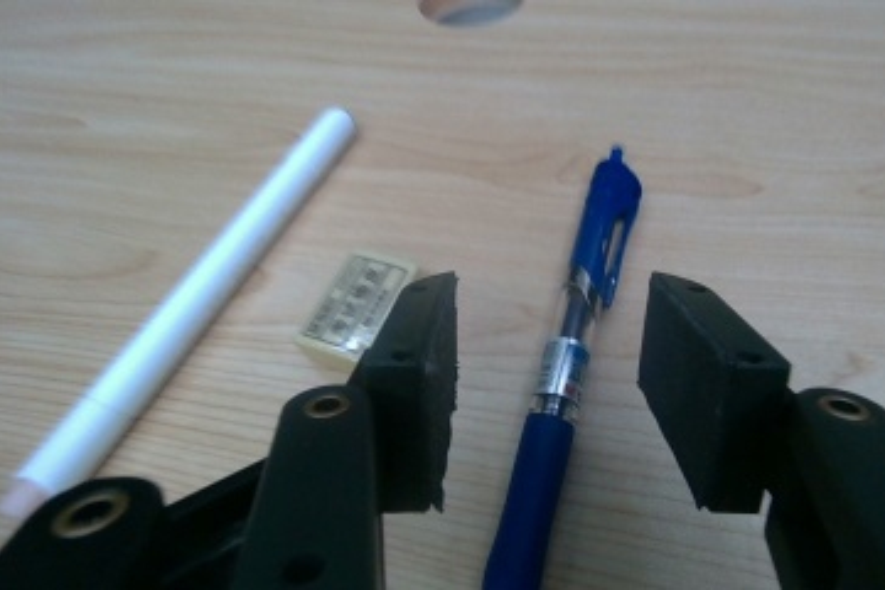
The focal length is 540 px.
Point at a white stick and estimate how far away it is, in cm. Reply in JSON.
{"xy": [188, 306], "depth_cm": 15.0}
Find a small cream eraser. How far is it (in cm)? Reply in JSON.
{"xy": [357, 306], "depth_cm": 14.1}
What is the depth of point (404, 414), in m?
0.07
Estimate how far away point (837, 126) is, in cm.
18.1
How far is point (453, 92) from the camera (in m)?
0.21
